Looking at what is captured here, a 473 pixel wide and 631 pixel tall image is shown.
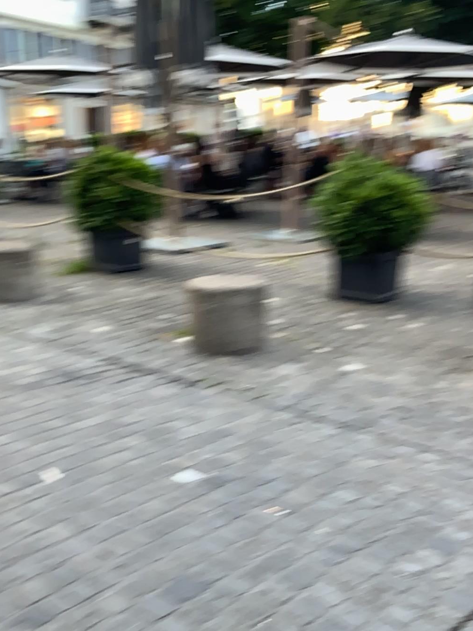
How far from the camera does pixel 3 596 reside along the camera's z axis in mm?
2109

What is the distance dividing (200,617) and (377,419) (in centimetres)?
176

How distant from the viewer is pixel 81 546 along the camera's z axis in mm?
2362

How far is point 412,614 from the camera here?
2.04 meters

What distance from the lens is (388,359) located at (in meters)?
4.30

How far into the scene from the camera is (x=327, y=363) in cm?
429

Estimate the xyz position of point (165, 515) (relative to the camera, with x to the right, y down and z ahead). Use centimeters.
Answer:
(-24, 68, 257)

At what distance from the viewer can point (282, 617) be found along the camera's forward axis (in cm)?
202

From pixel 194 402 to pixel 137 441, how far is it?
591mm

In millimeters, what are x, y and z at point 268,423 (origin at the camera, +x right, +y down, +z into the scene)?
(148, 509, 3533)

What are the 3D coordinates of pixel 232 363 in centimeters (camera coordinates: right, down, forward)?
(-2, 28, 440)

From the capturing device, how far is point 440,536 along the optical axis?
2.44 m

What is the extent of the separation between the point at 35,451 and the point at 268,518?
3.59 ft

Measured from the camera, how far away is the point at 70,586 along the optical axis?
2.15m

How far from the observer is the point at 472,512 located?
258 cm
